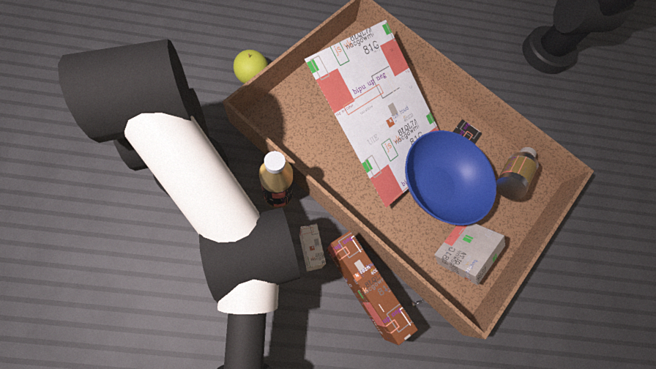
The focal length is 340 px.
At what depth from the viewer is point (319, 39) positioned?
73.3cm

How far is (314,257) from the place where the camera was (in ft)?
1.780

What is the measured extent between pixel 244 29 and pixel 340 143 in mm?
349

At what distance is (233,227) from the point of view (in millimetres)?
408

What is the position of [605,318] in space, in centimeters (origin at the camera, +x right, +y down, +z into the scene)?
(52.6, 25.3, 64.3)

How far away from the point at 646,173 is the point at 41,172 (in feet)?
4.081

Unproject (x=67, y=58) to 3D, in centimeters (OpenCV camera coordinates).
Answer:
(-27.3, -13.2, 35.6)

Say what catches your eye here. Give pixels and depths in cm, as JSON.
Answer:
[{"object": "box", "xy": [470, 251], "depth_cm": 59.6}, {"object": "bottle", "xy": [276, 180], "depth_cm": 51.8}, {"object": "bowl", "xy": [450, 178], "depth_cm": 68.2}]

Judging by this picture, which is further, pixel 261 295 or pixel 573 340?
pixel 573 340

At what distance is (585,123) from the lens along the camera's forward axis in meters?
0.788

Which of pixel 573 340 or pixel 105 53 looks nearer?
pixel 105 53

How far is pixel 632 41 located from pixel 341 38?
2.538 ft

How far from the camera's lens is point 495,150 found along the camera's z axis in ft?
2.409

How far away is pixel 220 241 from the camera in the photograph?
41.0 cm

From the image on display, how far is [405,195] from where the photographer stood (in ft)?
2.224

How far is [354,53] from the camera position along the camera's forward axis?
616mm

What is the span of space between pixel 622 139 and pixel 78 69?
103.1cm

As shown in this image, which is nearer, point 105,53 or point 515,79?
point 105,53
